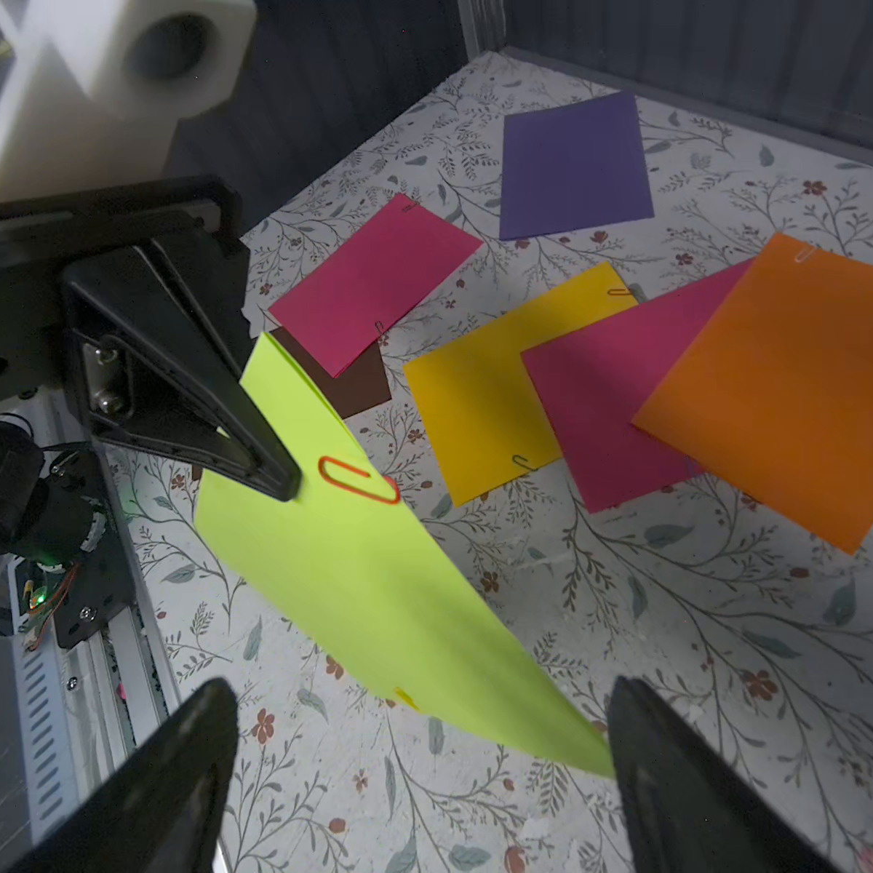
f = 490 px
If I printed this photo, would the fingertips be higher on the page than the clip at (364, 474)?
no

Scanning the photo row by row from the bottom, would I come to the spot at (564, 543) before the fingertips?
no

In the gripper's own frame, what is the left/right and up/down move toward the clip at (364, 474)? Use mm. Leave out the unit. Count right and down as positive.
-18, -20

